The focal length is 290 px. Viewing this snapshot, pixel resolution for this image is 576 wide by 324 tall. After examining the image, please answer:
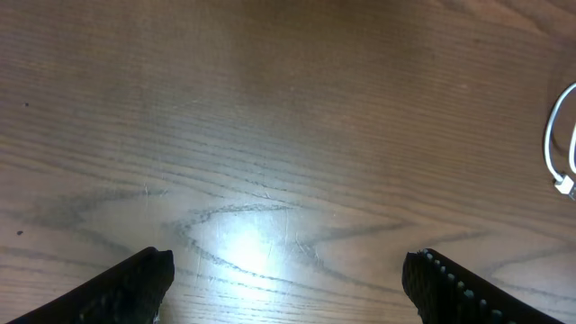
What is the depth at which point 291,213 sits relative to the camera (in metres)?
0.256

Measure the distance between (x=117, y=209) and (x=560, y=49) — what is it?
1.284 feet

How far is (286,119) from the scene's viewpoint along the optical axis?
0.764 ft

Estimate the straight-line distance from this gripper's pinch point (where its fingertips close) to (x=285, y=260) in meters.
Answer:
0.182

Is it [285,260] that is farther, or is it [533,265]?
[533,265]

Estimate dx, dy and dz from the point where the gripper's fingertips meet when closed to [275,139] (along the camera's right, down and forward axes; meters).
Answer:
(-0.011, -0.052, 0.141)

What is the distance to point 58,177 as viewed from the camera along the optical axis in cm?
22.4

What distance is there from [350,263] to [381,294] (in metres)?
0.052

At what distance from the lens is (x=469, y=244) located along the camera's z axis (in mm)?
288

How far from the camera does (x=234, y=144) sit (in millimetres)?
233

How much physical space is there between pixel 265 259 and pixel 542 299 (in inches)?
12.22

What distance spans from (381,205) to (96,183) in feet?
0.783

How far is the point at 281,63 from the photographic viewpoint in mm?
221

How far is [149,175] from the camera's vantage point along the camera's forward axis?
9.15 inches

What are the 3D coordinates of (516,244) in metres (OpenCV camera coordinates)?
(0.230, 0.084, 0.295)

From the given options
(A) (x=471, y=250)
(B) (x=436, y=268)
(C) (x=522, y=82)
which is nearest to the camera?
(B) (x=436, y=268)

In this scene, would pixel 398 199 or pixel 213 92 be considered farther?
pixel 398 199

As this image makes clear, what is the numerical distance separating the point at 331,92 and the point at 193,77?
0.105 meters

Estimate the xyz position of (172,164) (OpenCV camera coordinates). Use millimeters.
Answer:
(-94, 2, 232)

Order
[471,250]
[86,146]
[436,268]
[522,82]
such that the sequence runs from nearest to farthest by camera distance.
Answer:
[436,268] → [86,146] → [522,82] → [471,250]

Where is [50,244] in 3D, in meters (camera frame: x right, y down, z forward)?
(-0.197, 0.068, 0.238)

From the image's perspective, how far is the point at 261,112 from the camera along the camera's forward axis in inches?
9.03

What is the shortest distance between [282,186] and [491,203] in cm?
20.3

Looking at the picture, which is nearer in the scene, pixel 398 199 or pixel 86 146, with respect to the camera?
pixel 86 146

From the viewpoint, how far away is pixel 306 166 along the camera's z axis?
24.6 cm

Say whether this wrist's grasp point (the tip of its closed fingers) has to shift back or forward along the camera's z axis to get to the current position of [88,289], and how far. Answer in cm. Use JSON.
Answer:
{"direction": "back", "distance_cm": 3.0}

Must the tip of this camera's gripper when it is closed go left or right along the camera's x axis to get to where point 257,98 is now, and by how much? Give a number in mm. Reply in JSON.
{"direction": "left", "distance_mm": 24}
